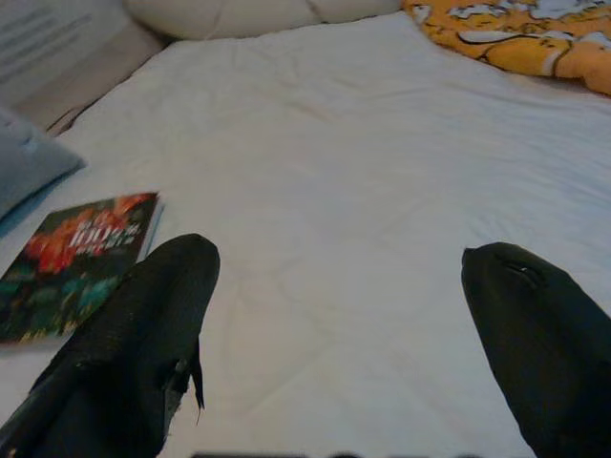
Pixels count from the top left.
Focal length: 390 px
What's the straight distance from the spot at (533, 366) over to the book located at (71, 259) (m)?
Close to 0.454 meters.
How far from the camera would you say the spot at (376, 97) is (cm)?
Roughly 69.0 centimeters.
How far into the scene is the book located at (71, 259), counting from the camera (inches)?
Depth: 16.5 inches.
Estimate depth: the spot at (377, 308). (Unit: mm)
The camera is 346 millimeters from the spot at (377, 308).
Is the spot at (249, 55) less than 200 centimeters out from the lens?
Yep
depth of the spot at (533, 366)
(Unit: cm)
Roughly 7.3 centimeters.
